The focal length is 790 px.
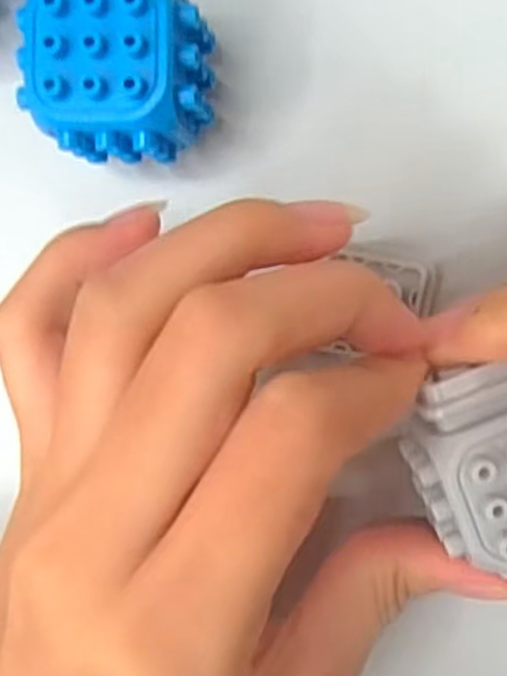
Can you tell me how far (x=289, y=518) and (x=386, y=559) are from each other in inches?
1.90

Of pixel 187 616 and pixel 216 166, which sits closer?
pixel 187 616

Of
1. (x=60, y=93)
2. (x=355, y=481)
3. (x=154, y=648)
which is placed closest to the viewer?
(x=154, y=648)

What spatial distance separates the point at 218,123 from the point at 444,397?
87 mm

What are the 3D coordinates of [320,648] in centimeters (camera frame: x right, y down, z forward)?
(1.3, 6.1, 15.6)

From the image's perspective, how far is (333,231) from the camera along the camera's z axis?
14.5cm

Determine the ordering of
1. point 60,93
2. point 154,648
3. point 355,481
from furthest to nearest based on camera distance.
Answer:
point 355,481, point 60,93, point 154,648

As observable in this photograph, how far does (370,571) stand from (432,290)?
62 mm

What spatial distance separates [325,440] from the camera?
0.405 feet

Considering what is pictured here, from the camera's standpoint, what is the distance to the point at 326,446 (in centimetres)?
12.4

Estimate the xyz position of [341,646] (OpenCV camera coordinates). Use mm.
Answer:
(18, 62, 158)

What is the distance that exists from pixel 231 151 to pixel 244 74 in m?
0.018

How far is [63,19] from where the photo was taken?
15.7cm

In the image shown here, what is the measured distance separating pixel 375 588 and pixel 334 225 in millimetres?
74

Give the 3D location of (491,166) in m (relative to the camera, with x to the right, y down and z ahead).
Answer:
(0.055, -0.039, 0.179)

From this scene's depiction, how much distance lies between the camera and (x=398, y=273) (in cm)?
17.5

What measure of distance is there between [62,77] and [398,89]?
75 millimetres

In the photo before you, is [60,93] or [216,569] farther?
[60,93]

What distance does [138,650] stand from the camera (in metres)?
0.119

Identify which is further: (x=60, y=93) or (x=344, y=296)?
(x=60, y=93)

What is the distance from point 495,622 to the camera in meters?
0.182

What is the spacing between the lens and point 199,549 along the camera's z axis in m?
0.121

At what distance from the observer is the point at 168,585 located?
121 millimetres
